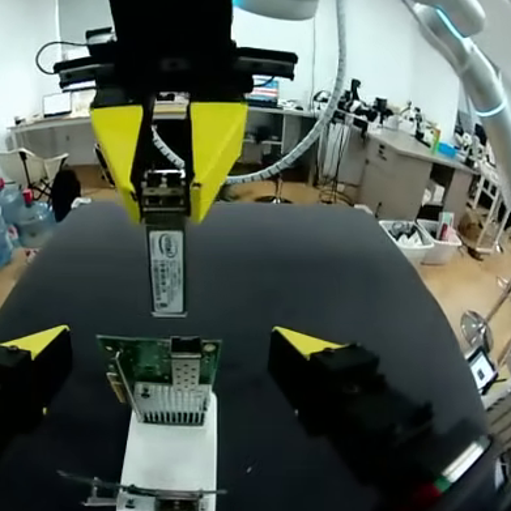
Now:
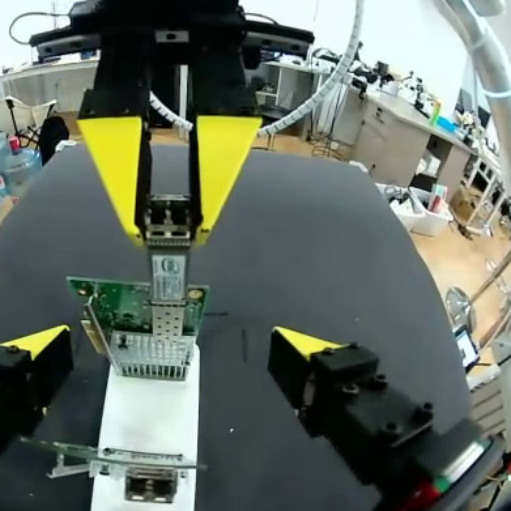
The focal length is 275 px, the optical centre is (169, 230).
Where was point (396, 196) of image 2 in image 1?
[404, 231]
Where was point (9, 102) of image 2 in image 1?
[22, 154]
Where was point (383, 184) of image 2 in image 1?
[390, 221]
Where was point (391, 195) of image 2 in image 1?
[399, 230]
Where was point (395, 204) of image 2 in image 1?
[403, 239]
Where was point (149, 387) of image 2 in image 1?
[169, 432]
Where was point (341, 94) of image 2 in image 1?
[344, 135]
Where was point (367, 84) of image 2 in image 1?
[368, 122]
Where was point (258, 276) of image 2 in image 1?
[270, 325]
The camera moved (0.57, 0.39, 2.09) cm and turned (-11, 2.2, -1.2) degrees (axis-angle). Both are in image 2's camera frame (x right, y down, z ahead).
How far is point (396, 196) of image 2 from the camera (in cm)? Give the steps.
In image 1: (404, 231)
Lens distortion: too large to triangulate
Depth ~ 140.9 cm
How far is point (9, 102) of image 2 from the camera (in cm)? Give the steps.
In image 1: (22, 154)
Lens distortion: too large to triangulate
Depth ~ 143.9 cm
